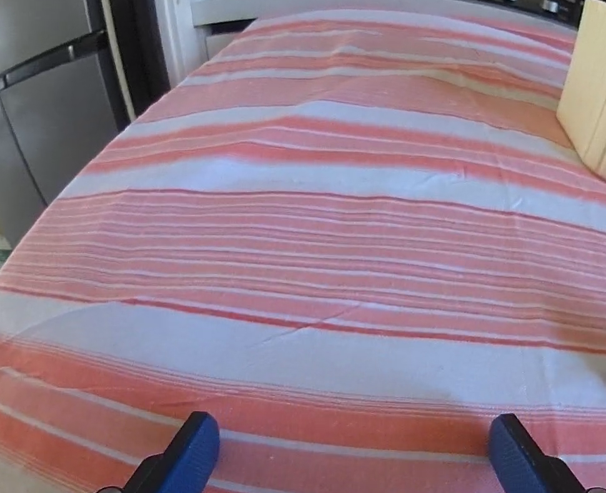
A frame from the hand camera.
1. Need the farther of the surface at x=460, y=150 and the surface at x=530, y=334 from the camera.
surface at x=460, y=150
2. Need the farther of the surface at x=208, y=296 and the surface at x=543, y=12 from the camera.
surface at x=543, y=12
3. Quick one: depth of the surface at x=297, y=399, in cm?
11.8
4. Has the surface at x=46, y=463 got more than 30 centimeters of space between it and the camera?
No.
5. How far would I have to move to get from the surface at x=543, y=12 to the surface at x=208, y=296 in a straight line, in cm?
80.3
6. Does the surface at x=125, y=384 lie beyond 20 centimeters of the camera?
No.
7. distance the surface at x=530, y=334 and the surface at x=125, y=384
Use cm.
15.5
